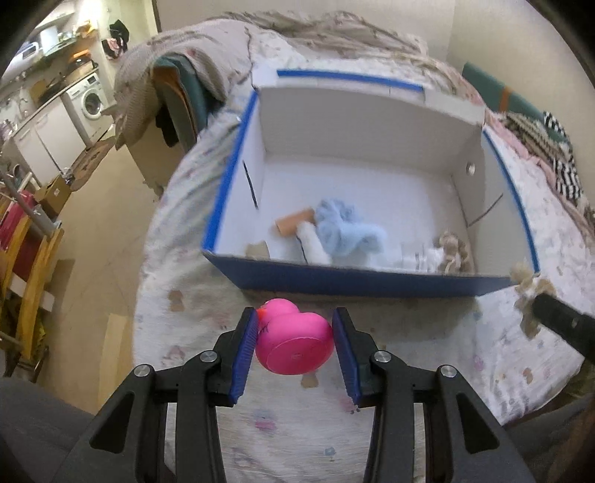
how far apart the point at column 306, row 269 and the point at column 304, row 418
1: 3.9 centimetres
2: 9.8 centimetres
3: 6.2 centimetres
4: 15.6 centimetres
4
Am I right that the point at column 386, row 391 is closer to the camera than the point at column 335, row 88, or not?
1: Yes
2: No
1
What distance separates the point at column 306, row 269 from the camera?
1: 28.0 centimetres
2: 50.8 centimetres
3: 8.5 centimetres
4: 15.4 centimetres
4
Which is the closer of the two, the point at column 304, row 418 or the point at column 476, row 266?
1: the point at column 304, row 418
2: the point at column 476, row 266
1
the depth at the point at column 115, row 169?
1: 62.2 centimetres
2: 120.4 centimetres
2
